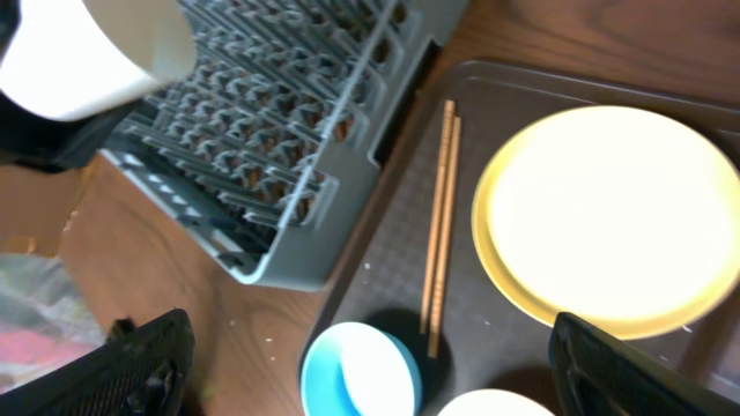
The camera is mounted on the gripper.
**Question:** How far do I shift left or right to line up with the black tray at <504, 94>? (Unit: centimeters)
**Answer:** Right: 13.6 cm

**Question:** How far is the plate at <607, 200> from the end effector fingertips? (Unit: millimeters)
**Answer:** ~294 mm

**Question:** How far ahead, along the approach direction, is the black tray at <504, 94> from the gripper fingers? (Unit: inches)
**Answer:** ~12.4 in

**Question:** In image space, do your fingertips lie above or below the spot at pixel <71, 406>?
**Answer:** Above

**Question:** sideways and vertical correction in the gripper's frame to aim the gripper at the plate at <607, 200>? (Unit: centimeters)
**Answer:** Right: 19.8 cm, then down: 5.2 cm

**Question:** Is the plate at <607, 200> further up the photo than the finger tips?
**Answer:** Yes

